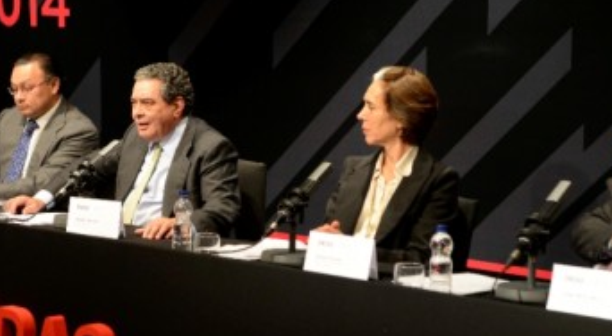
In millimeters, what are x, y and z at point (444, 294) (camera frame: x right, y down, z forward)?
(287, 262, 3008)

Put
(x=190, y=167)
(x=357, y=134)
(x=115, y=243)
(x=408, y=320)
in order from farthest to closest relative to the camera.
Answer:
(x=357, y=134) > (x=190, y=167) > (x=115, y=243) > (x=408, y=320)

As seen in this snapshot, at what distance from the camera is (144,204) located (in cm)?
471

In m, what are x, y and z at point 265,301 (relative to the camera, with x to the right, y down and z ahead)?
(-0.09, 0.31, 3.34)

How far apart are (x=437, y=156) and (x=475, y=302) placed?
2.68 metres

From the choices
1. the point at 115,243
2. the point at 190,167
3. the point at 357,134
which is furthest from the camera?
the point at 357,134

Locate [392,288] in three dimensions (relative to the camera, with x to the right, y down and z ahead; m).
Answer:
(0.18, 0.26, 3.07)

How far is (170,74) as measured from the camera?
4608 mm

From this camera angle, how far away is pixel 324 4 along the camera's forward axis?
5852 millimetres

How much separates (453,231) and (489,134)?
4.64 ft

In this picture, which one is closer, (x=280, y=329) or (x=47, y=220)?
(x=280, y=329)

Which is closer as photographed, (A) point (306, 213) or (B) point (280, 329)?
(B) point (280, 329)

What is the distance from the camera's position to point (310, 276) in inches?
128

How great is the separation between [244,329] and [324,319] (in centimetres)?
26

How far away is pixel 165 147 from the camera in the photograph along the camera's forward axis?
4.70 m

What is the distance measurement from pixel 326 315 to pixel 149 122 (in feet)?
5.17

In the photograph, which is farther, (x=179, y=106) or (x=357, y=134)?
(x=357, y=134)

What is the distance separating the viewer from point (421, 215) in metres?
4.02

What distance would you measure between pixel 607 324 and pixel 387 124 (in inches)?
57.9

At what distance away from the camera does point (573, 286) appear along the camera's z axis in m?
2.86

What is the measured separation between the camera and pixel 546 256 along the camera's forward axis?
5.28m

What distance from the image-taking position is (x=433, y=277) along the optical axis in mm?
3180

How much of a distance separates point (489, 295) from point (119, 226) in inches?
43.7
